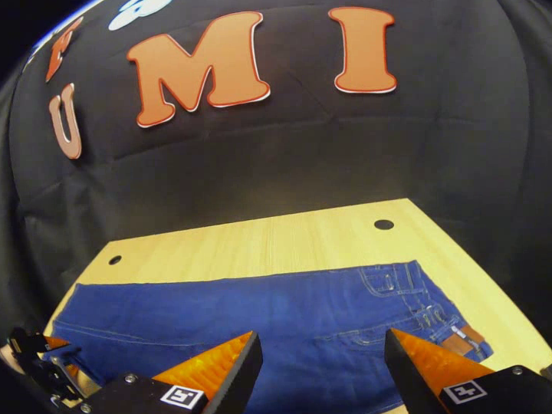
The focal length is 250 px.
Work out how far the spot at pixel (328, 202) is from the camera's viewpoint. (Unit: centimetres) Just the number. 69.0
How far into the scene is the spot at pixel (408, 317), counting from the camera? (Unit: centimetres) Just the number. 29.6
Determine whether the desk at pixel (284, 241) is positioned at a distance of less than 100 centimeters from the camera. yes
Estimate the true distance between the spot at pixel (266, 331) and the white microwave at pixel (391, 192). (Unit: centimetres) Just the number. no white microwave in view
